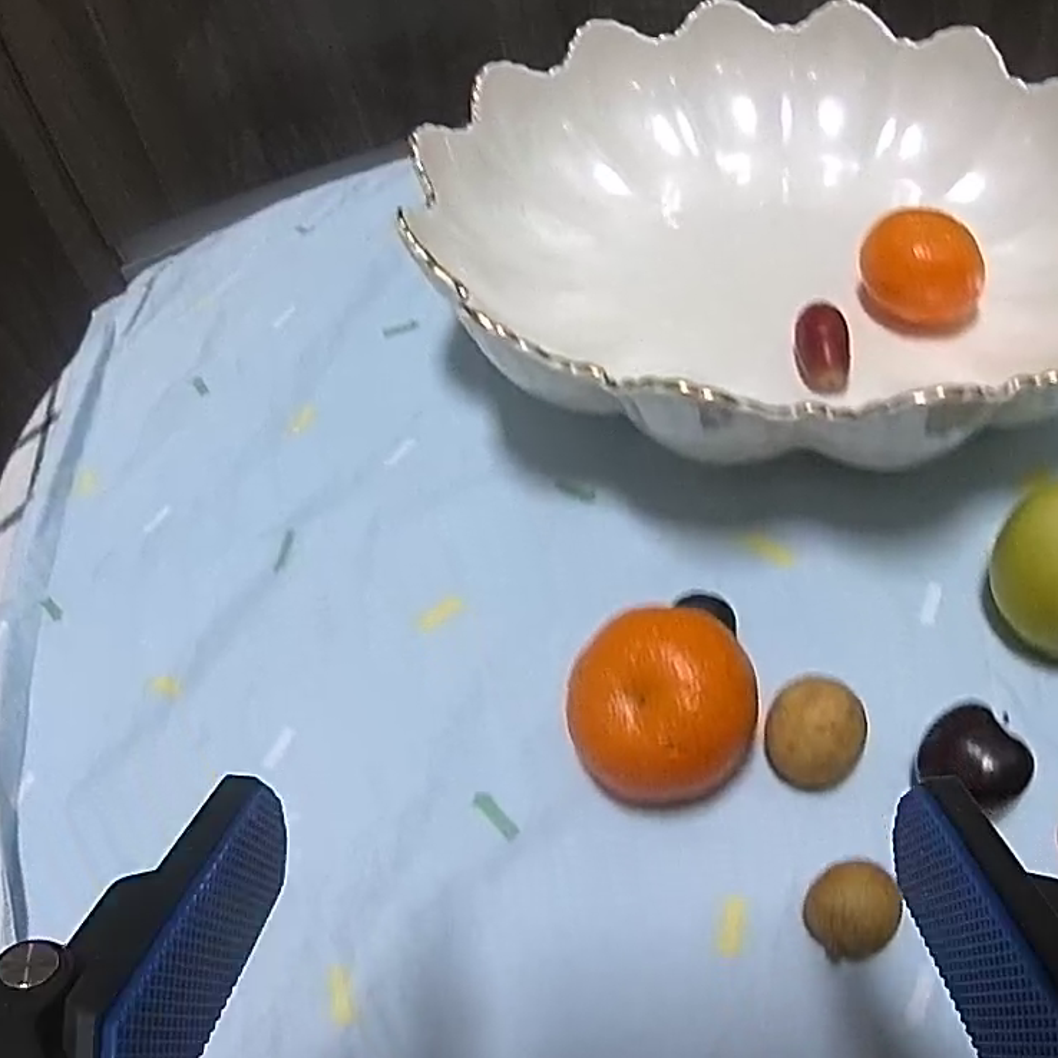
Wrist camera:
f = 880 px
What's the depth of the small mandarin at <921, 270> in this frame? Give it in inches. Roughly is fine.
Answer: Approx. 11 inches.
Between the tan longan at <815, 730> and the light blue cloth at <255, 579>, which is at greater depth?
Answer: The light blue cloth.
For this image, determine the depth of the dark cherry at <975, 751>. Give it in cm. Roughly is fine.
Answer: Approx. 19 centimetres.
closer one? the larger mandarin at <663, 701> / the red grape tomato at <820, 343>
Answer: The larger mandarin.
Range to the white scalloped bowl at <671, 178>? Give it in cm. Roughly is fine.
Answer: Approx. 37 centimetres.
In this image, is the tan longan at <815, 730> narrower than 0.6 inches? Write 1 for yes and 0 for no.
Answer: 0
